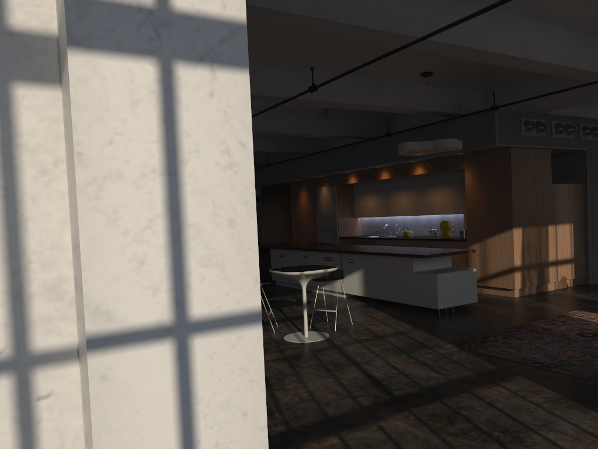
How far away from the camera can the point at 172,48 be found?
1.16m

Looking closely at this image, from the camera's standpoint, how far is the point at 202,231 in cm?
120

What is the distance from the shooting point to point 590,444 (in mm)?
3536

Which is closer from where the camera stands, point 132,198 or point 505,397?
point 132,198

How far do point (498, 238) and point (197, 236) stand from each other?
907 centimetres

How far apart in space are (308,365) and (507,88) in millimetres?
6956

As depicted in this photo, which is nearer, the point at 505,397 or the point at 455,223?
the point at 505,397

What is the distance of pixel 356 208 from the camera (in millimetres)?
14119

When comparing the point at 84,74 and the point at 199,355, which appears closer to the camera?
the point at 84,74

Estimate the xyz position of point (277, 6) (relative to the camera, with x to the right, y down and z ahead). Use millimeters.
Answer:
(-387, -2009, 4540)

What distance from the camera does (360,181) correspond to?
1301cm

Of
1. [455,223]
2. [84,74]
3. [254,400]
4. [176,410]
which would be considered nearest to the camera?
[84,74]

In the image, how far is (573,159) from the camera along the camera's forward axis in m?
10.6

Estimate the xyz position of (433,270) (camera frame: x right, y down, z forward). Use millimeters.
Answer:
(1850, 570, 8541)

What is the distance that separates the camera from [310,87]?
684 cm

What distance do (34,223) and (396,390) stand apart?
416cm

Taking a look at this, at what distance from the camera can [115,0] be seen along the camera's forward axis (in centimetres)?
110

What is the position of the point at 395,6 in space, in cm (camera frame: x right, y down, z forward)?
(76, -234, 526)

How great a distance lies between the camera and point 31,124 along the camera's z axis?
3.72ft

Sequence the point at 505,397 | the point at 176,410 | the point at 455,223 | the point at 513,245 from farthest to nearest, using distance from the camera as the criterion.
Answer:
the point at 455,223
the point at 513,245
the point at 505,397
the point at 176,410

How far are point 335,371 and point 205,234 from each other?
4.51m

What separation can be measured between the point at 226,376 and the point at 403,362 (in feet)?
15.5

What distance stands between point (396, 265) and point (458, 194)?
3084mm
